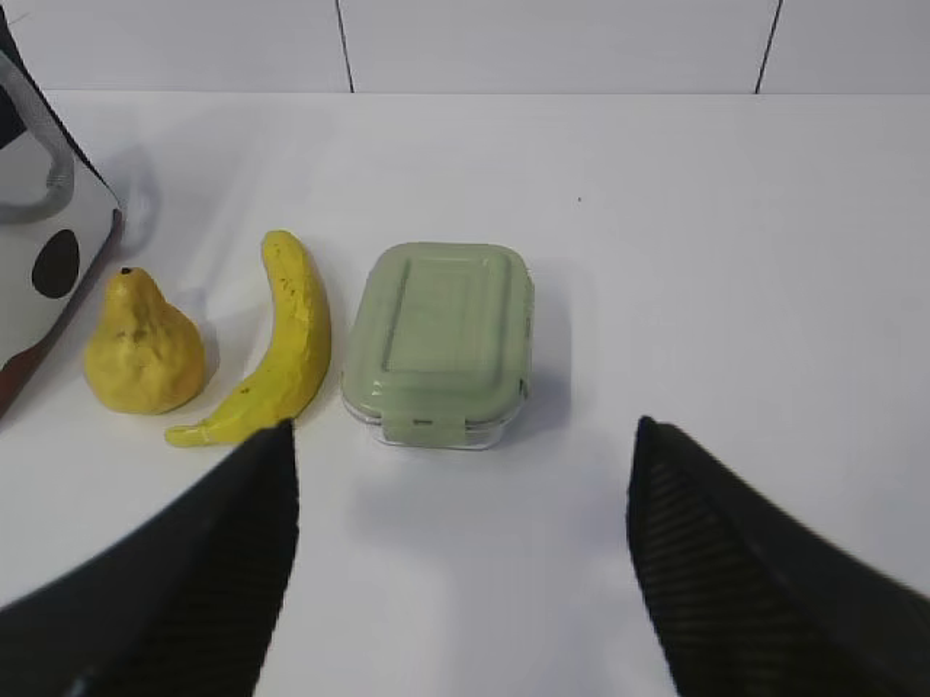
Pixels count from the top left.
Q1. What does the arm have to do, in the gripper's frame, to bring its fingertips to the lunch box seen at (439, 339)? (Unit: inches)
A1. left: 0.3, down: 4.2 and forward: 10.6

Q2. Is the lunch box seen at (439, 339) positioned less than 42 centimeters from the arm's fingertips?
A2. yep

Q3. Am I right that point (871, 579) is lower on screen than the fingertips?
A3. yep

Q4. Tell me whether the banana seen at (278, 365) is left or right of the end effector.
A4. left

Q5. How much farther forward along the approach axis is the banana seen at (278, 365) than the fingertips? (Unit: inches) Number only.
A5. 11.3

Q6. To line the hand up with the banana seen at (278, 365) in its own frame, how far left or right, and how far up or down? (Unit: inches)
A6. left: 4.2 and down: 5.1

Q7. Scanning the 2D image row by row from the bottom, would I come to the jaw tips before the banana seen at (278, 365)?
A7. yep

